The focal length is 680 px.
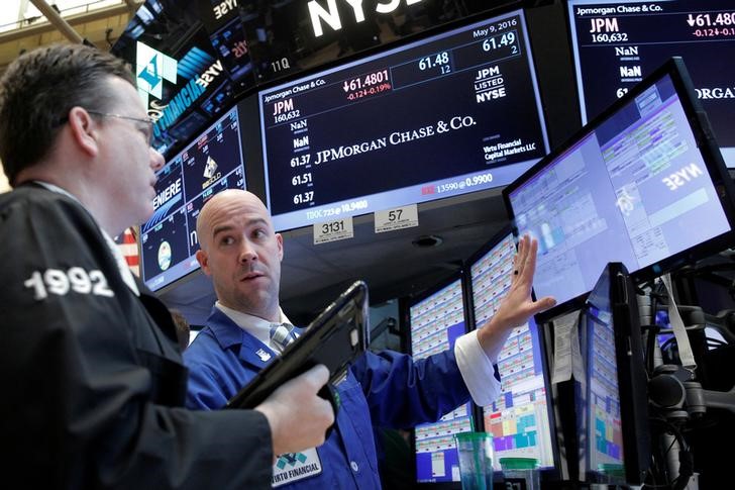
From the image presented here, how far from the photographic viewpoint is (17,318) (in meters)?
0.77

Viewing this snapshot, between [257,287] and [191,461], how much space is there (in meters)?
1.14

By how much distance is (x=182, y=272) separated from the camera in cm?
347

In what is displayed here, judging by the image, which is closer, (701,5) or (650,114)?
(650,114)

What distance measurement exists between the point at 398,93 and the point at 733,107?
120 cm

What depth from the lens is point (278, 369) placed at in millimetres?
1010

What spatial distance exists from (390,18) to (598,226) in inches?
60.7

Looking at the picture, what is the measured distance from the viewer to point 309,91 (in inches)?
117

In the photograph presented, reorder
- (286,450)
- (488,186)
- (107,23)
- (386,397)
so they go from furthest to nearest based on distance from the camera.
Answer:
(107,23) → (488,186) → (386,397) → (286,450)

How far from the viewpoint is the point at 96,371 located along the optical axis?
78 centimetres

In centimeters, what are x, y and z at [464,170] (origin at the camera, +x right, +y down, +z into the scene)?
(36, -27, 249)

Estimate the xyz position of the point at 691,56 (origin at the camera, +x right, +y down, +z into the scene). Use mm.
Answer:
(1077, -628, 2254)

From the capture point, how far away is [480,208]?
2.53 metres

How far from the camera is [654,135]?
4.98 feet

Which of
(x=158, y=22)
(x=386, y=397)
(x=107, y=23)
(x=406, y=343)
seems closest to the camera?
(x=386, y=397)

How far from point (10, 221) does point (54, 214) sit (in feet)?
0.17

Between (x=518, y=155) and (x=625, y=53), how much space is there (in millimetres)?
490

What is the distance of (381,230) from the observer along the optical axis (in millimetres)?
2564

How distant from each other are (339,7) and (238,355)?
1763mm

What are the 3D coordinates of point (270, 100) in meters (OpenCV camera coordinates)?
(-0.45, -0.66, 3.09)

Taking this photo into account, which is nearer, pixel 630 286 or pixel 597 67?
pixel 630 286

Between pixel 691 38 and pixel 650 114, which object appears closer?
pixel 650 114

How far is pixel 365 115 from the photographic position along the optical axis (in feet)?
9.04
